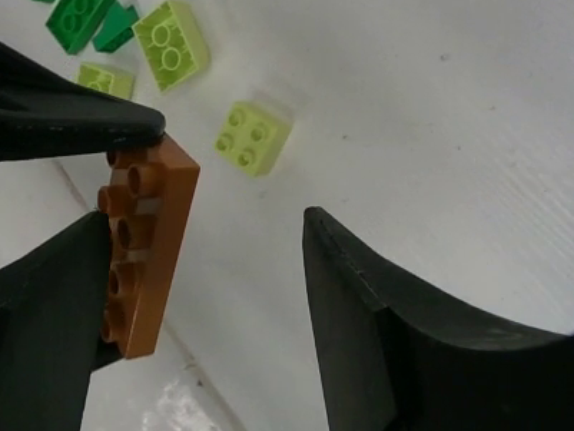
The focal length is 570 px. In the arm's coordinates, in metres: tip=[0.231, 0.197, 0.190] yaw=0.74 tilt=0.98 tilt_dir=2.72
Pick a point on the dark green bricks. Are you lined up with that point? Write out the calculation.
Dark green bricks: pixel (83, 2)
Where the gripper would land if lowered straight down: (380, 181)
Gap right in the image ≈ -0.198 m
Gap up in the image ≈ 0.118 m
Image right, in the arm's axes = (cos(yaw), sin(yaw)) = (cos(0.74), sin(0.74)) = (0.738, 0.674)
Image up, in the arm's axes = (-sin(yaw), cos(yaw)) = (-0.674, 0.738)
Move = gap right × image right + gap up × image up = -0.198 × (0.738, 0.674) + 0.118 × (-0.674, 0.738) = (-0.226, -0.046) m
New position = tip + move = (0.231, 0.197) + (-0.226, -0.046) = (0.005, 0.151) m
Distance to move = √((-0.226)² + (-0.046)²) = 0.231 m
Lined up (within 0.02 m)? 0.231 ≥ 0.02, so no
